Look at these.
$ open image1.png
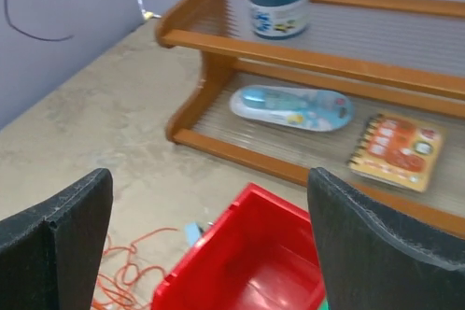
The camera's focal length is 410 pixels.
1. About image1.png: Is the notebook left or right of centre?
right
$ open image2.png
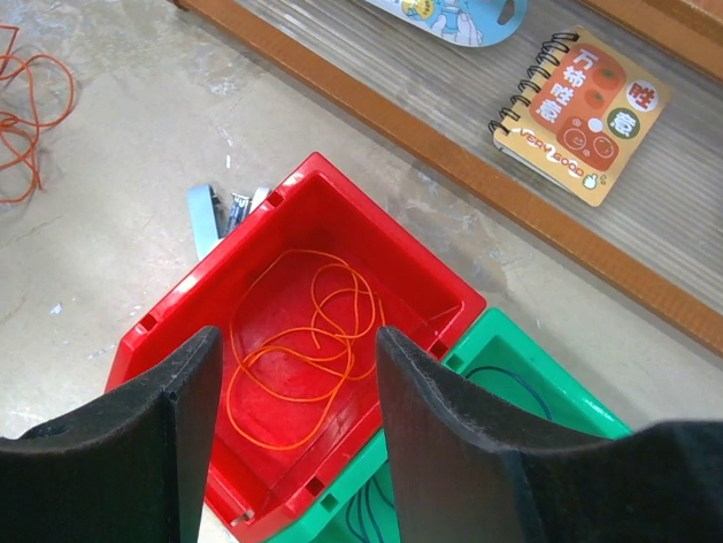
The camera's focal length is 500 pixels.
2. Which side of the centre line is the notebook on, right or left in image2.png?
right
